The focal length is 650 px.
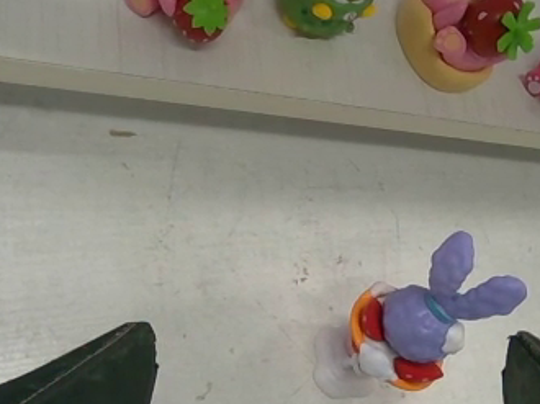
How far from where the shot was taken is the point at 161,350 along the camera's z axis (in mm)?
287

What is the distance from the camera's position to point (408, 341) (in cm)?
26.2

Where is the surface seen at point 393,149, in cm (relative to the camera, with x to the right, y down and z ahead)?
(7.5, -3.1, 38.9)

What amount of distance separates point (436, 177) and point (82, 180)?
0.680 ft

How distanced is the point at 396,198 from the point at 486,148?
0.092 meters

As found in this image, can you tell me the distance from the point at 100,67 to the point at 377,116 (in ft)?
0.420

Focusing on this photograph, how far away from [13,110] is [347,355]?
19.1cm

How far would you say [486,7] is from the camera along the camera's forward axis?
0.966ft

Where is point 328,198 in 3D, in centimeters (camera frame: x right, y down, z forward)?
(3.2, -0.1, 35.5)

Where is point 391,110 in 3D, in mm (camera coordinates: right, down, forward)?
(59, -44, 311)

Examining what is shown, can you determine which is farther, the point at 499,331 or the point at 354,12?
the point at 499,331

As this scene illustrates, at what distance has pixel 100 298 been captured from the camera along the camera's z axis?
0.943 ft

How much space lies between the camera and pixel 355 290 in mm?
339

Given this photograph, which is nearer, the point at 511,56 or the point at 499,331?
the point at 511,56

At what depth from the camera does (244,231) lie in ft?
1.074

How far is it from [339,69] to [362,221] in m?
0.091

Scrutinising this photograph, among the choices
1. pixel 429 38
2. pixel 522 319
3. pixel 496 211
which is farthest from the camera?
pixel 496 211

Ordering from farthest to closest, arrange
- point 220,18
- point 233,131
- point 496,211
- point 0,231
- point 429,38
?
point 496,211 > point 233,131 > point 429,38 > point 0,231 > point 220,18

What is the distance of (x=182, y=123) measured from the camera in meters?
0.339

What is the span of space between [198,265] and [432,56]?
153mm

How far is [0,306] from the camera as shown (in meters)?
0.271

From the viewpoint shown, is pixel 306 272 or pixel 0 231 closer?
pixel 0 231

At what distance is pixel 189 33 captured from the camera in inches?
10.36
